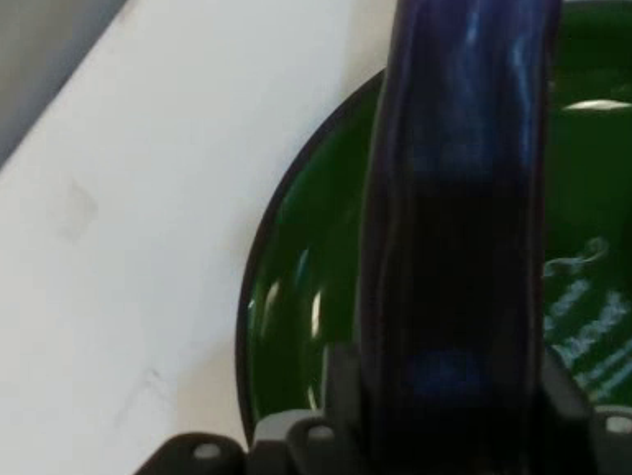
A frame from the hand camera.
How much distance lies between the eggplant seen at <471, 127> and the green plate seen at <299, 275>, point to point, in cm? Roughly 20.1 centimeters.
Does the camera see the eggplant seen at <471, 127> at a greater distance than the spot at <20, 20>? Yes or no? No.
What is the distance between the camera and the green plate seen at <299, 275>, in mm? Roughly 353 millimeters.
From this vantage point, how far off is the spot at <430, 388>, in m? Roughly 0.160 meters.
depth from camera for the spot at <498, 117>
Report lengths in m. Roughly 0.157 meters.
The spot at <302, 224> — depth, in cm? Roughly 34.7 centimeters.
